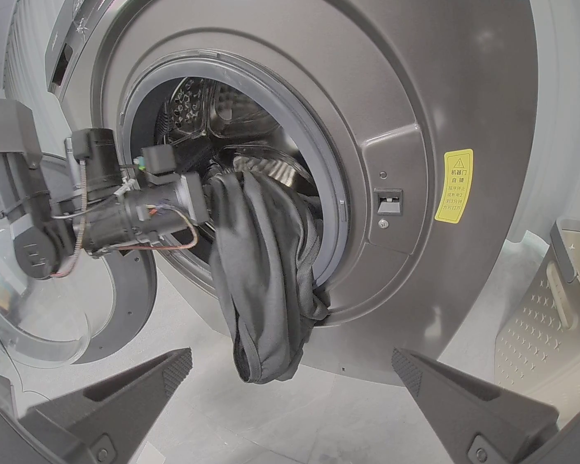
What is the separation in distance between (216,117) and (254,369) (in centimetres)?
55.3

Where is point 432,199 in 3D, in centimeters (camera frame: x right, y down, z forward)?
(10.0, -2.4, 13.4)

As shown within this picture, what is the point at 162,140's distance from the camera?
0.29m

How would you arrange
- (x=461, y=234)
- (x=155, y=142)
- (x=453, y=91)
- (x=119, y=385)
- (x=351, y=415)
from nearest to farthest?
(x=119, y=385) < (x=453, y=91) < (x=461, y=234) < (x=155, y=142) < (x=351, y=415)

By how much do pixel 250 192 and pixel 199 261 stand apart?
0.20m

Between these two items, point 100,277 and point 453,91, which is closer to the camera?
point 453,91

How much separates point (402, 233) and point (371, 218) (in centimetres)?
2.9

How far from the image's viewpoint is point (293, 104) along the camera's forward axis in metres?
0.14

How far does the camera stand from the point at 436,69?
0.09 m

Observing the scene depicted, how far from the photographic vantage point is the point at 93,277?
0.29 meters

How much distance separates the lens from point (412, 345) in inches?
9.91

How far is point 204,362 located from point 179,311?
280 millimetres

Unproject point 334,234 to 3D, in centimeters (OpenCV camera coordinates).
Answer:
(4.0, 0.2, 19.2)

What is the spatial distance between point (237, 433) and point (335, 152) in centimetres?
60.3

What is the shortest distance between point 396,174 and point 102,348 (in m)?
0.60

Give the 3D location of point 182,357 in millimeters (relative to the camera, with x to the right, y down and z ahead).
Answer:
(-50, 58, 83)

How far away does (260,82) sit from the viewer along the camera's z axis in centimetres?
13.4

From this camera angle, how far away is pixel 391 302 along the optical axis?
8.47 inches

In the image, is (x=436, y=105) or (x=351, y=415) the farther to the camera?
(x=351, y=415)

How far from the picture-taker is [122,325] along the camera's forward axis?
34.9 cm

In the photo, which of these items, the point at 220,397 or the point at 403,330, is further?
the point at 220,397

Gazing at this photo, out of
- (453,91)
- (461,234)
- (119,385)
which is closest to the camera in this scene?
(119,385)

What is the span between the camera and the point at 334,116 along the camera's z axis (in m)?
0.14
